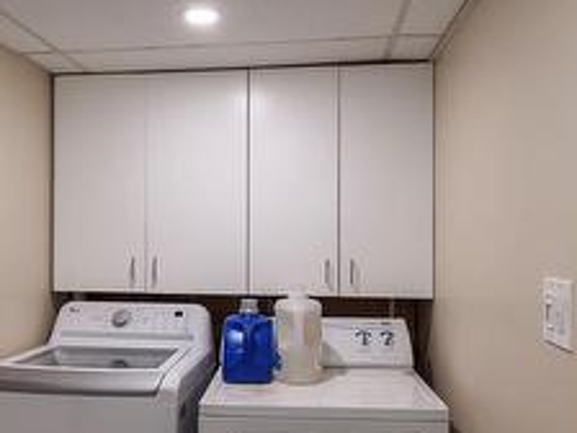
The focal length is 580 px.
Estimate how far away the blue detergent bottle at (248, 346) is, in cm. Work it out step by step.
Edge pixels: (248, 299), (248, 384)
Actual span ≈ 30.3 cm
Span in the image = 384 - 299 = 85 px
Depth = focal length · actual span / span in the image = 580 · 30.3 / 85 = 206.8 cm
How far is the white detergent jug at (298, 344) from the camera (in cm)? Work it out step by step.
Edge pixels: (297, 292), (299, 384)
Actual span ≈ 33.1 cm
Span in the image = √((299 - 297)² + (384 - 292)²) = 92 px
Depth = focal length · actual span / span in the image = 580 · 33.1 / 92 = 208.7 cm
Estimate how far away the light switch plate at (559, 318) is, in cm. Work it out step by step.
Edge pixels: (558, 277), (558, 348)
Actual span ≈ 13.5 cm
Span in the image = 348 - 277 = 71 px
Depth = focal length · actual span / span in the image = 580 · 13.5 / 71 = 110.3 cm
